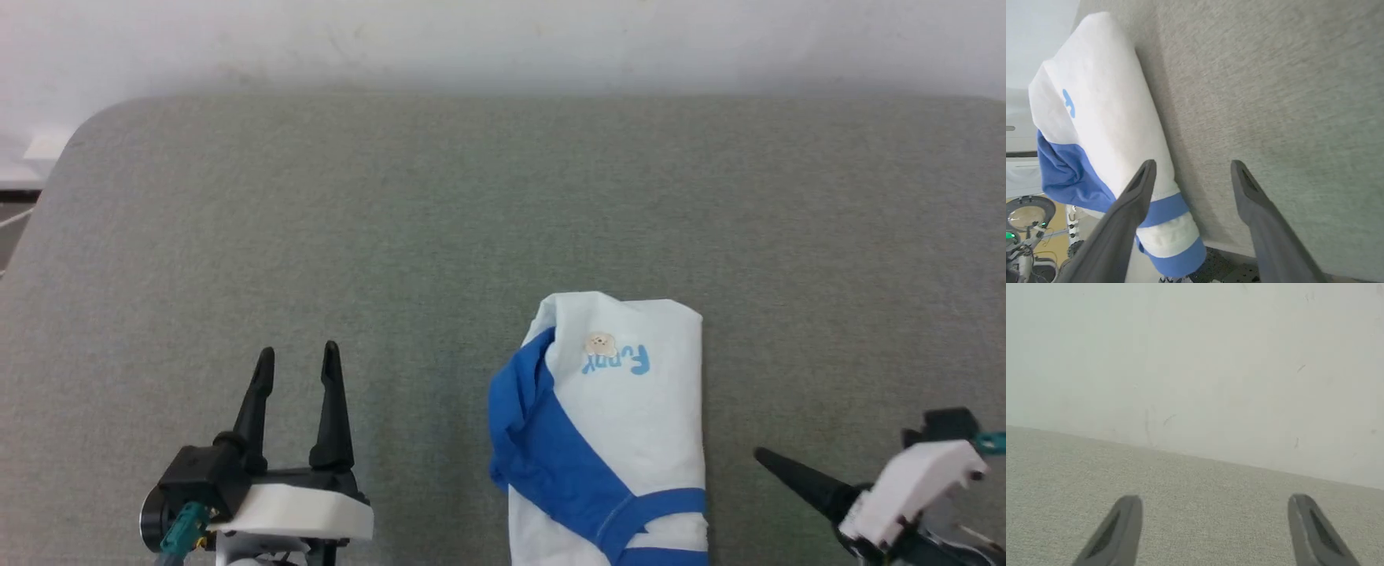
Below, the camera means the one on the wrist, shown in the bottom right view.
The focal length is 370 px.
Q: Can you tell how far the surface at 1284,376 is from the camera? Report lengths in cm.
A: The surface at 1284,376 sits about 60.0 cm away.
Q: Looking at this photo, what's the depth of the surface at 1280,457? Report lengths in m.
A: About 0.665 m from the camera.
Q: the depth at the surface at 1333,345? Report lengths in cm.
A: I'd estimate 57.1 cm.
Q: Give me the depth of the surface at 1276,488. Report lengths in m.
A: Its depth is about 0.439 m.
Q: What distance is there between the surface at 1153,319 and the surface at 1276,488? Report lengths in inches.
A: ~12.4 in
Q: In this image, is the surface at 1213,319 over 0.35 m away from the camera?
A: yes
